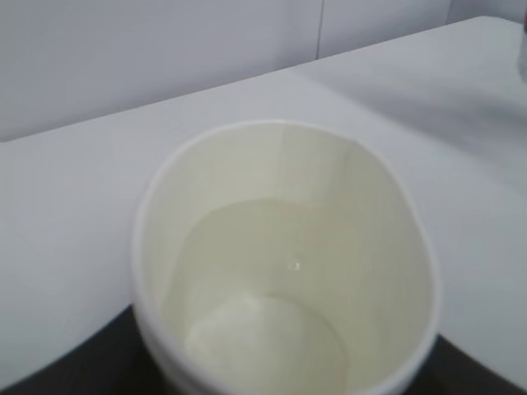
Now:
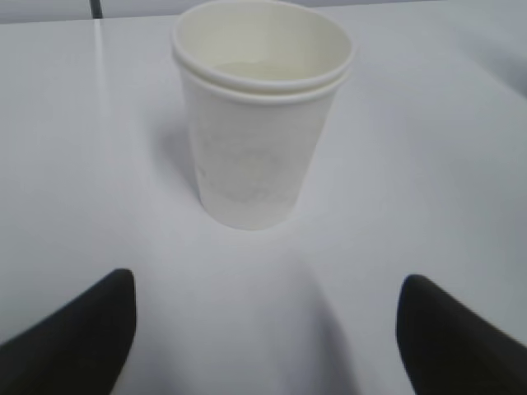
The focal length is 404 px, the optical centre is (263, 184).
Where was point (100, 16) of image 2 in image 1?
out of view
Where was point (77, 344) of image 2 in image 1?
on the gripper
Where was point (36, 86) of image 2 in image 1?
out of view
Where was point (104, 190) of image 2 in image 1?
out of view
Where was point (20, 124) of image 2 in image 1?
out of view
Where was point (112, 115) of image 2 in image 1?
out of view
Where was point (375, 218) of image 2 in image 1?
out of view
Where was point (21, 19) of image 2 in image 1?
out of view
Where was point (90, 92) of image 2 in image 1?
out of view
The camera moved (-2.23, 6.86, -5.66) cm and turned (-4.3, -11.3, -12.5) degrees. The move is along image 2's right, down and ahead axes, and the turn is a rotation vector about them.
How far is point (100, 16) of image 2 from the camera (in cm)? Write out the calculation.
In image 1: out of view, so can't triangulate
Depth by eye ~ 35.4 cm
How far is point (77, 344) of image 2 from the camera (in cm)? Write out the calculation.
In image 1: it moves with the camera, so can't triangulate
Depth by eye ~ 8.0 cm
